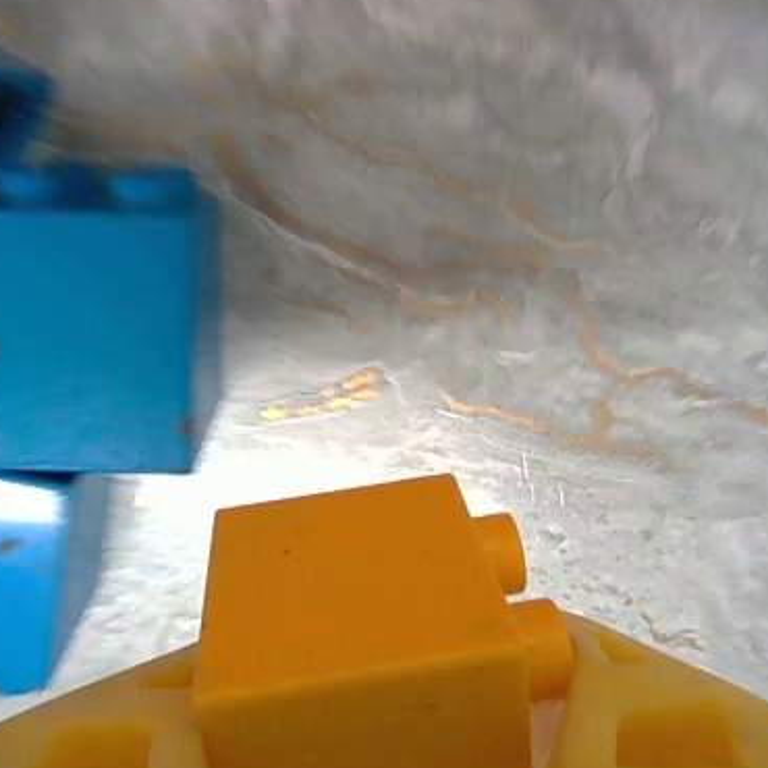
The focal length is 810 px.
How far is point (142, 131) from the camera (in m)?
0.14
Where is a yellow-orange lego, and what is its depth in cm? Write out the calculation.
Location: (370, 667)
Endpoints: (197, 708), (570, 649)
Size in the image = √((570 - 197)² + (708 - 649)²) = 378 px
Actual size ≈ 3.6 cm
Depth = focal length × actual size / size in the image = 810 × 3.6 / 378 = 7.7 cm
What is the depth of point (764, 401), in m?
0.15
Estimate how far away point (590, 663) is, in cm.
8.0
